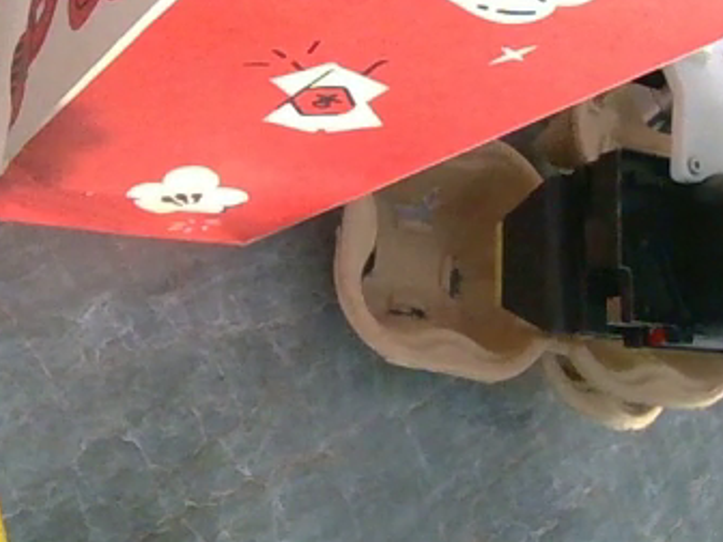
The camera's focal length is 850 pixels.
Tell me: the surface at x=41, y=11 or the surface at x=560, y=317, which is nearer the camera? The surface at x=41, y=11
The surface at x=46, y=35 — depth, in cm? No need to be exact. 22 centimetres
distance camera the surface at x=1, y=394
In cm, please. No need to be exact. 28 centimetres
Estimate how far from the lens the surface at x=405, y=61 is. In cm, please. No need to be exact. 19 centimetres
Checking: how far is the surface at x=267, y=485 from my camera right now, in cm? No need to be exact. 33 centimetres
